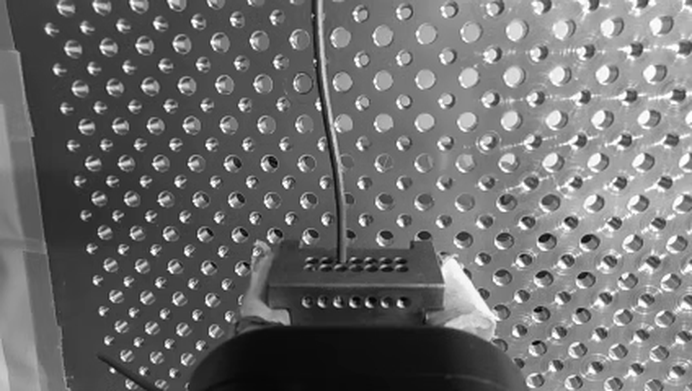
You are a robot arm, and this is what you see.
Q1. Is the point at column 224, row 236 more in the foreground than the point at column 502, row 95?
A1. no

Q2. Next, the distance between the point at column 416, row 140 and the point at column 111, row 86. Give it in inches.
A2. ~6.3 inches

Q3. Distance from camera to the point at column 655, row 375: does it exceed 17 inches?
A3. no

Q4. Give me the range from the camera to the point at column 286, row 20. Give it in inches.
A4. ~9.2 inches

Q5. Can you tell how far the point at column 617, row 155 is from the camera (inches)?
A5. ~9.1 inches

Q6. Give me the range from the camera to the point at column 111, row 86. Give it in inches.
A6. ~10.1 inches

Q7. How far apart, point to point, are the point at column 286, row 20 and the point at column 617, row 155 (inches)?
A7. ~6.6 inches

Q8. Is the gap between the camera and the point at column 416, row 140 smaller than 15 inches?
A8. yes

